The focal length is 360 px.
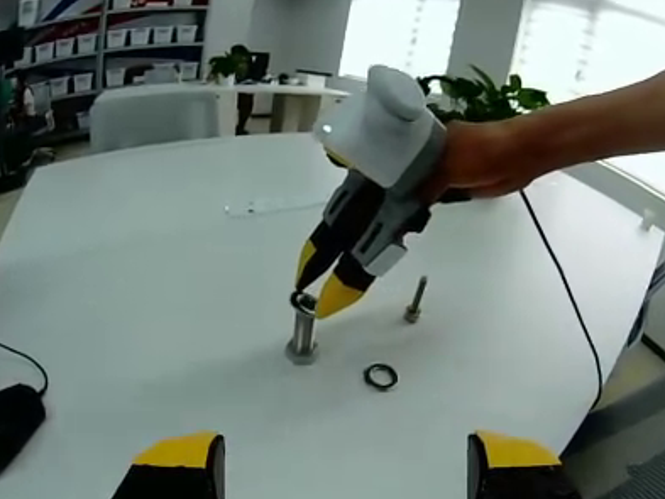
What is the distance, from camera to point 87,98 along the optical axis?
3.494 meters

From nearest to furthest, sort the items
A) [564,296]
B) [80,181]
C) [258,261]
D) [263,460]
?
[263,460]
[258,261]
[564,296]
[80,181]

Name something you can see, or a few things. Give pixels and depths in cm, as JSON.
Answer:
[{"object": "large bolt", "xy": [302, 335], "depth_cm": 33.5}]

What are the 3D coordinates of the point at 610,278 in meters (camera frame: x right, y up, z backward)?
(0.644, -0.051, -0.649)

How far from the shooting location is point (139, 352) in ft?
1.054

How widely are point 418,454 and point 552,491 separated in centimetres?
23.9

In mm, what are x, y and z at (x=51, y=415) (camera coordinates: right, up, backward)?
(-264, -146, -230)

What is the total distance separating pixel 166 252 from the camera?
0.488 metres

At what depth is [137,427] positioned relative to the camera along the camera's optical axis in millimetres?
249

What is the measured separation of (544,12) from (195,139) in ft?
9.550

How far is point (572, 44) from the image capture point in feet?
6.601

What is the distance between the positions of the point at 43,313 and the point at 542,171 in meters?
0.553

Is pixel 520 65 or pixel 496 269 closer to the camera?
pixel 496 269

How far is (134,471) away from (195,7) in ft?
17.029

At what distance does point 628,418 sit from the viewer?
0.982 ft

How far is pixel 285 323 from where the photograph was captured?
397 millimetres

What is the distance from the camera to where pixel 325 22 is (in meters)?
4.269

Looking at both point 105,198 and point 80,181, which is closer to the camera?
point 105,198
